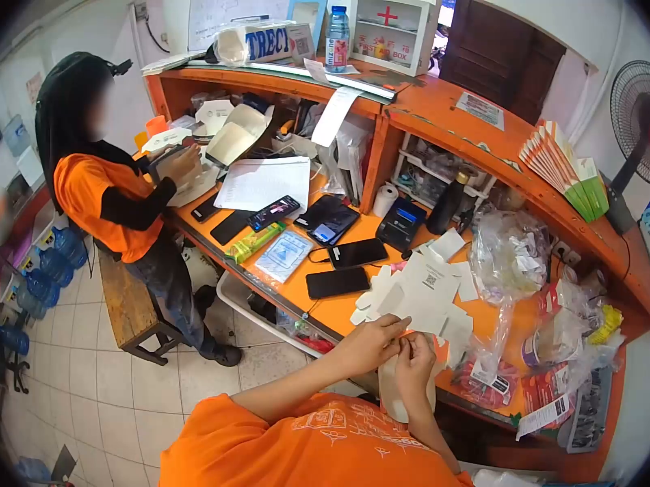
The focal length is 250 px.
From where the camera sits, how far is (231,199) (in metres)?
0.786

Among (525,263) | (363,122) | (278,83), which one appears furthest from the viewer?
(363,122)

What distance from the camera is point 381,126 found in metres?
0.545

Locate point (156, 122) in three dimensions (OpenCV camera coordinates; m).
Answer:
(-0.859, -0.619, 0.947)

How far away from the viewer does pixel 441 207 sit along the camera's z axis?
714 mm

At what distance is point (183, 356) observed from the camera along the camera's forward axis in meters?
1.229

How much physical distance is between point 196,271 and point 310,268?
114.7 cm

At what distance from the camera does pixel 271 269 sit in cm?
65.6

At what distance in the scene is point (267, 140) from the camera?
1.013 meters

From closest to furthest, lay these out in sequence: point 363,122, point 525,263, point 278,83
1. point 525,263
2. point 278,83
3. point 363,122

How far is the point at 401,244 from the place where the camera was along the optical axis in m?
0.727

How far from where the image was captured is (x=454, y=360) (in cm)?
51.5

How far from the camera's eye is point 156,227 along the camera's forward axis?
0.684 metres

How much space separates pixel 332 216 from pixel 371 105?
374 millimetres

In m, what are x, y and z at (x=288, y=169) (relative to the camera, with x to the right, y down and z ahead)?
(-0.122, -0.249, 0.818)

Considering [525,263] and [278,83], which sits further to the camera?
[278,83]

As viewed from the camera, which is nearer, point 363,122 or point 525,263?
point 525,263

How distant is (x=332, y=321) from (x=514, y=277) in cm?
50.2

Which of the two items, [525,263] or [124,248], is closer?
[525,263]

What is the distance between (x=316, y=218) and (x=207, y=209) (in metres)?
0.376

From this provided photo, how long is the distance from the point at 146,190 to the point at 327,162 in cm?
60.7

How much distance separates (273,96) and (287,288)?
2.697 ft

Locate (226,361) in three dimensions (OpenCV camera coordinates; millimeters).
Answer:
(-538, 641, 1177)
